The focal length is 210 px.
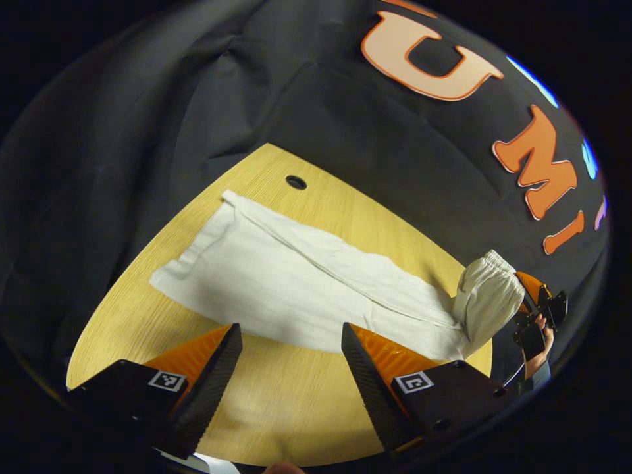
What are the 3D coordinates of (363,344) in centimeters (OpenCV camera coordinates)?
(3.1, 7.4, 11.0)

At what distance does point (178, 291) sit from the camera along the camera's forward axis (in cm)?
20.2

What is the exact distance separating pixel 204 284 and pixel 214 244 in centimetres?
7.3

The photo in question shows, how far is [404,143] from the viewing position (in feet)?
1.569

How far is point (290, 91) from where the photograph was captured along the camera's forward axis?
1.375 ft

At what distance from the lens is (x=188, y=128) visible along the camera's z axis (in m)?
0.371

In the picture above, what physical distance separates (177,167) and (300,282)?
461mm

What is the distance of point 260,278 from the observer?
0.930ft

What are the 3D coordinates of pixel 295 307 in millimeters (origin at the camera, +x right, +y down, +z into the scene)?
(-27, 115, 282)

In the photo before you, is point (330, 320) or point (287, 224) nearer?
point (330, 320)

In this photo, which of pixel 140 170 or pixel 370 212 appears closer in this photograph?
pixel 140 170

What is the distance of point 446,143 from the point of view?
43.0cm

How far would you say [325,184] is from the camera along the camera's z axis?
0.581 metres

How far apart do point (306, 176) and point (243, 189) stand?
0.222 meters

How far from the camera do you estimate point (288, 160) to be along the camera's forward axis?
57.1cm

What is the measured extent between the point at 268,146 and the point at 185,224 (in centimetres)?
42.8

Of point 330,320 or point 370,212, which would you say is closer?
point 330,320

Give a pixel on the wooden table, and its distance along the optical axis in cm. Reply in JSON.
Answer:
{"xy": [280, 395], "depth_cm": 18.1}
